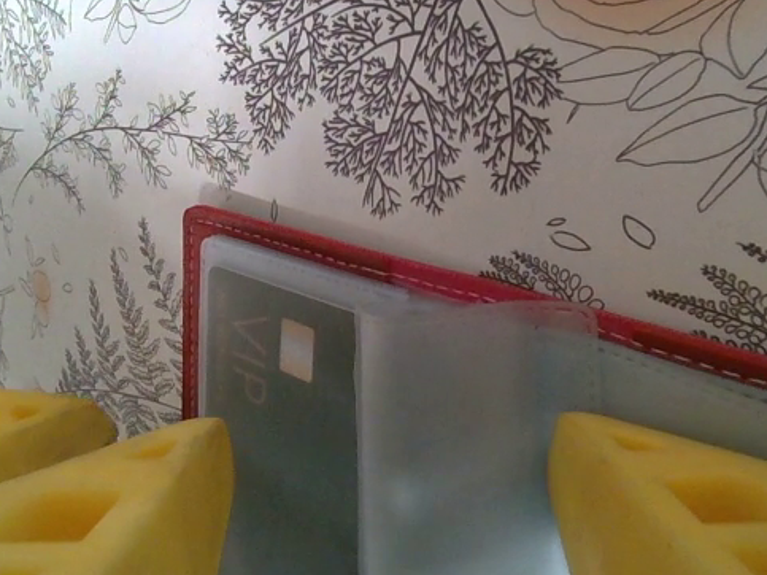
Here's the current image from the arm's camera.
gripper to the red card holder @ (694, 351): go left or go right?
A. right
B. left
A
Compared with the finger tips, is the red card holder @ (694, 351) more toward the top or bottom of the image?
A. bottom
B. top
B
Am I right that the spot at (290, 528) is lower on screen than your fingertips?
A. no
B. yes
B
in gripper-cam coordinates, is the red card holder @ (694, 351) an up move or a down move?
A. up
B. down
A
